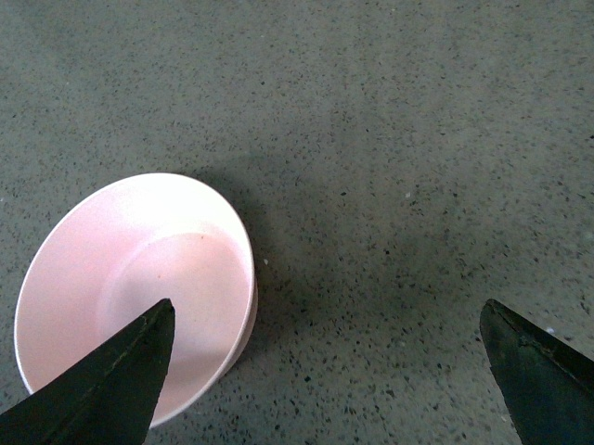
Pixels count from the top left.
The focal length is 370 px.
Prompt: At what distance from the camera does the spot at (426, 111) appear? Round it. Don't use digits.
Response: twenty-three centimetres

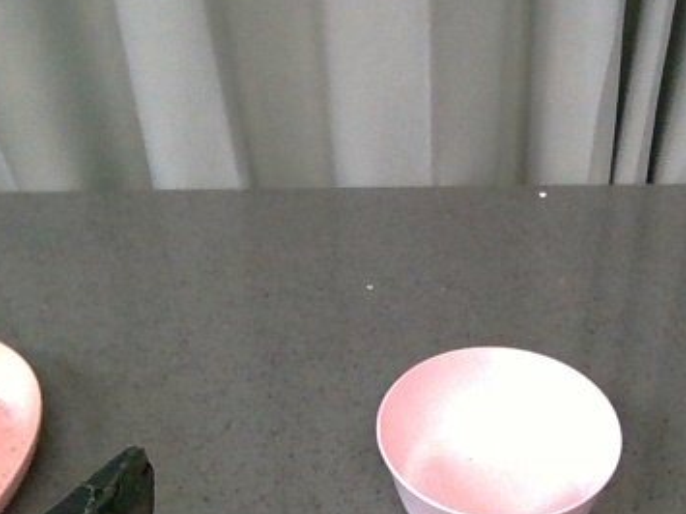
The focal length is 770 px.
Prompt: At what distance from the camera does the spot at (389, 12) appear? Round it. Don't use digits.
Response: sixty-five centimetres

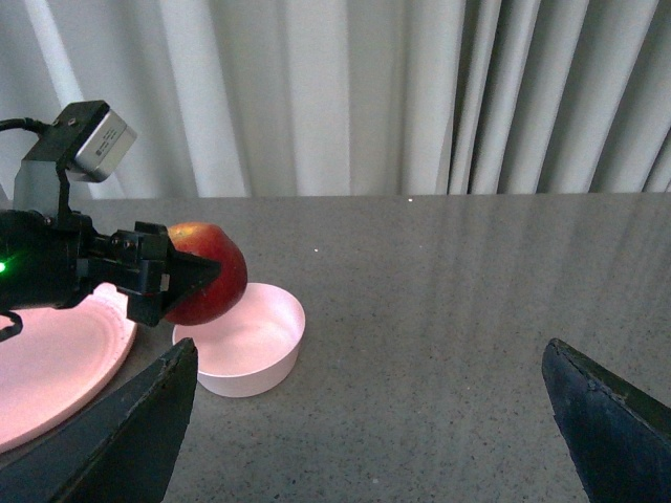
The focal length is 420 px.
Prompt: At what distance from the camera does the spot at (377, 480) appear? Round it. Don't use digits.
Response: thirty-one centimetres

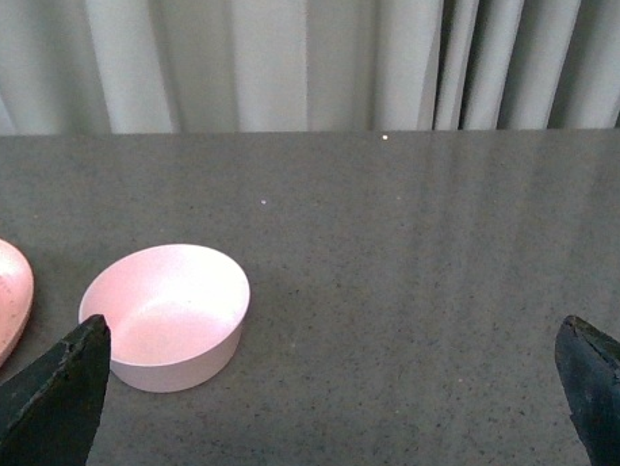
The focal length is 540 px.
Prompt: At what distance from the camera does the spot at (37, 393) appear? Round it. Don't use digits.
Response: eight centimetres

